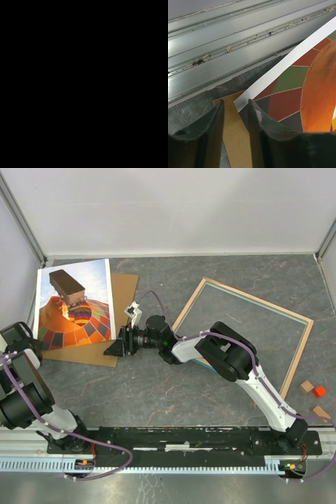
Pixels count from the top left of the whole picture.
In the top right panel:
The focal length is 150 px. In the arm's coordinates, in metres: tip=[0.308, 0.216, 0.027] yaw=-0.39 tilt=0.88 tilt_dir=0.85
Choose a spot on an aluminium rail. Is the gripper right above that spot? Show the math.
Aluminium rail: at (192, 52)
Going straight down, the gripper lands at: (230, 100)
Error right in the image ≈ -0.037 m
Error up in the image ≈ 0.052 m
Image right, in the arm's axes = (cos(yaw), sin(yaw)) = (cos(-0.39), sin(-0.39)) = (0.925, -0.380)
Image up, in the arm's axes = (-sin(yaw), cos(yaw)) = (0.380, 0.925)
Move = error right × image right + error up × image up = -0.037 × (0.925, -0.380) + 0.052 × (0.380, 0.925) = (-0.014, 0.062) m
New position = tip + move = (0.308, 0.216) + (-0.014, 0.062) = (0.294, 0.278) m
Length of the move = √((-0.014)² + 0.062²) = 0.064 m
Lined up (within 0.02 m)? 0.064 ≥ 0.02, so no
